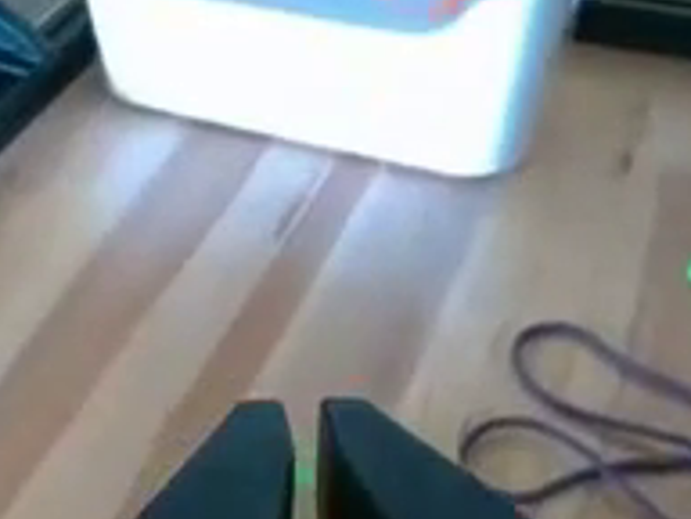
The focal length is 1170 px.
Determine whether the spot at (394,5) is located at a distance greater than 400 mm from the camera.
yes
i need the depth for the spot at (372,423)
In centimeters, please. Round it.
I'd estimate 10 cm.
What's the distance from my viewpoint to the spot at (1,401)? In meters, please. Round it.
Roughly 0.35 m.
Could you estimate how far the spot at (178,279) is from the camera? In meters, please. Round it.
It's about 0.39 m away.
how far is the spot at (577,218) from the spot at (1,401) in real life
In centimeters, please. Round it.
About 21 cm apart.
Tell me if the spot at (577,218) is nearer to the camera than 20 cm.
no
